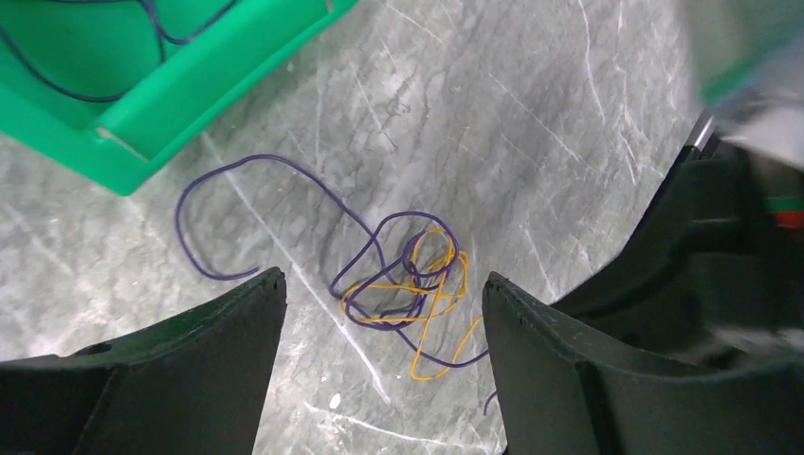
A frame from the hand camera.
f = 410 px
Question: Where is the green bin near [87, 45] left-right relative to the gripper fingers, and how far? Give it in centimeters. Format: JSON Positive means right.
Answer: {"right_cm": -11.2}

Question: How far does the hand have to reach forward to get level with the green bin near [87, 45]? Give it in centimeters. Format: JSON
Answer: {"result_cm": 6.8}

